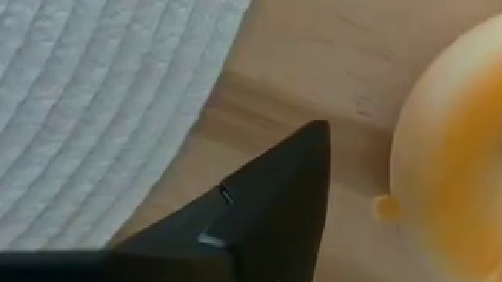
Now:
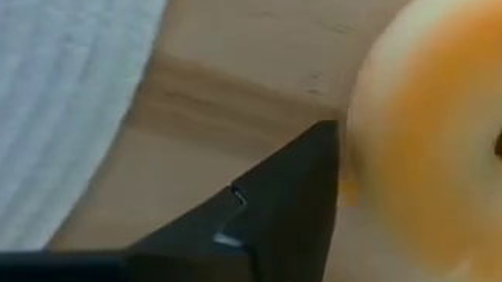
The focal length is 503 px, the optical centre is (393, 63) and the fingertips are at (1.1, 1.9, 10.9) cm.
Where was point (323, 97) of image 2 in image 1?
[371, 119]
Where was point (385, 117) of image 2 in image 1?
[426, 141]
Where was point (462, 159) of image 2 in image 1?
[494, 180]
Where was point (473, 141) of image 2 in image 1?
out of view
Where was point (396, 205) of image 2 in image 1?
[436, 223]
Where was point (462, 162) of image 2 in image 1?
[494, 183]
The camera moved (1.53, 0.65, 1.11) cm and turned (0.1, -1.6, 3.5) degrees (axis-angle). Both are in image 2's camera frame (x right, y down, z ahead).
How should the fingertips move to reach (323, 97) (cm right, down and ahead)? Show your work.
Match in image 1: (371, 119)
Lens distortion: small
Corrected for the turn = (371, 119) rotated by (-0.1, 1.6, -3.5) degrees = (389, 121)
Shift in x = 389 - 323 = 66 px
Pixels from centre = 389 - 393 = -4 px
Depth = (focal length * move right - pixels from centre * move ahead) / shift = (503 * 1.53 - (-4) * 1.11) / 66 = (769.59 - (-4.44)) / 66 = 774.03 / 66 = 11.7 cm
Right of the camera = (x - centre x) * depth / focal length = (323 - 393) * 11.7 / 503 = -1.6 cm
Down from the camera = (y - centre y) * depth / focal length = (97 - 63) * 11.7 / 503 = 0.8 cm
Offset = (right, down, depth) - fingertips = (-1.6, 0.8, 11.7) - (1.1, 1.9, 10.9) = (-2.7, -1.1, 0.8) cm
Between the fingers? maybe
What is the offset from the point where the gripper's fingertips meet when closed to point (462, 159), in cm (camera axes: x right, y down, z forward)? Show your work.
Match in image 1: (494, 180)
Lens distortion: small
Corrected for the turn = (494, 180) rotated by (-0.1, 1.6, -3.5) degrees = (516, 175)
Shift in x = 516 - 462 = 54 px
Pixels from centre = 516 - 393 = 123 px
Depth = (focal length * move right - pixels from centre * move ahead) / shift = (503 * 1.53 - 123 * 1.11) / 54 = (769.59 - 136.53) / 54 = 633.06 / 54 = 11.7 cm
Right of the camera = (x - centre x) * depth / focal length = (462 - 393) * 11.7 / 503 = 1.6 cm
Down from the camera = (y - centre y) * depth / focal length = (159 - 63) * 11.7 / 503 = 2.2 cm
Offset = (right, down, depth) - fingertips = (1.6, 2.2, 11.7) - (1.1, 1.9, 10.9) = (0.5, 0.3, 0.8) cm
Between the fingers? maybe
